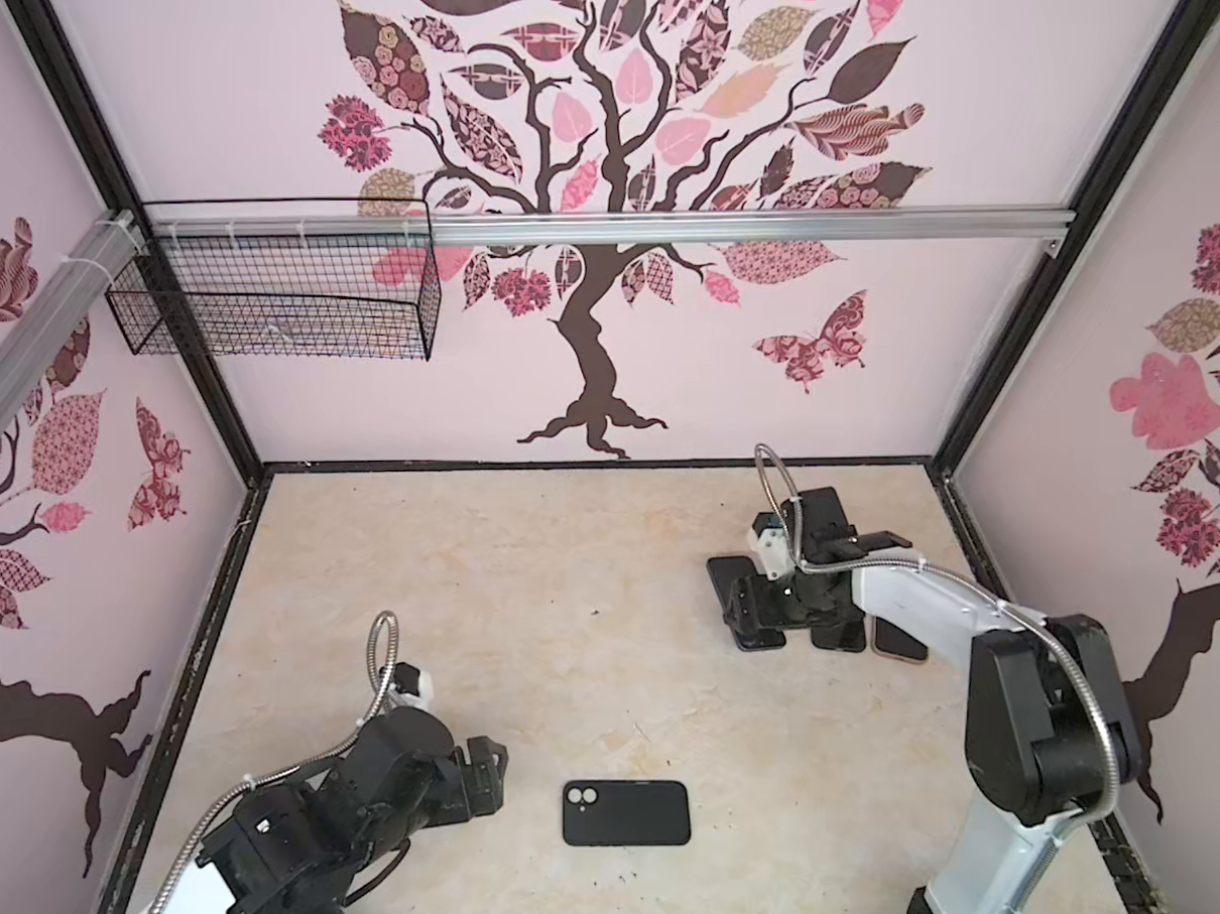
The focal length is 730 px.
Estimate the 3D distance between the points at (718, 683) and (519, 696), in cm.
26.5
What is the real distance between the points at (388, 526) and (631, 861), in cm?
61.6
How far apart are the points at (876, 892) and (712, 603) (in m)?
0.382
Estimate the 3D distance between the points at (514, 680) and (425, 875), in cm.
26.1
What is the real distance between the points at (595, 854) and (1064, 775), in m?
0.501
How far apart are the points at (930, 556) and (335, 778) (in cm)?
94.0
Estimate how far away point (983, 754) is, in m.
0.534
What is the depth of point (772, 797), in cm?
88.5
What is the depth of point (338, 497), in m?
1.199
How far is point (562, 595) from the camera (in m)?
1.075
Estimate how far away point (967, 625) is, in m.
0.557
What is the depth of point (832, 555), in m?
0.723
